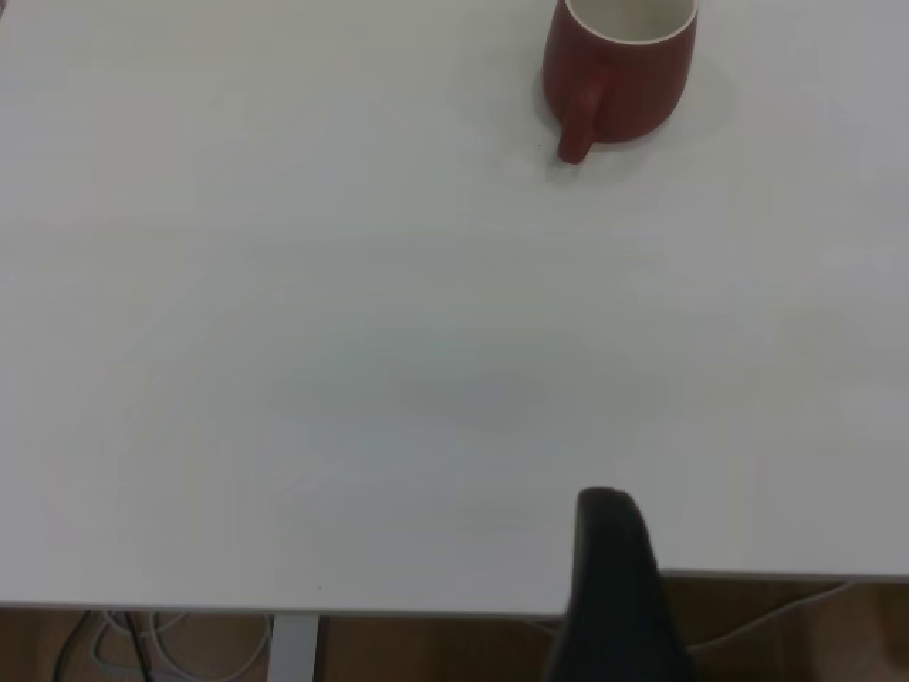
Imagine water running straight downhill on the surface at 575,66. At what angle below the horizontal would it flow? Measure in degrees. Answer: 83
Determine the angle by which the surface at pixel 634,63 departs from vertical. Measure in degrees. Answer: 3
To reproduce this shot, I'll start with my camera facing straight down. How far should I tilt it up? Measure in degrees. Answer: 26
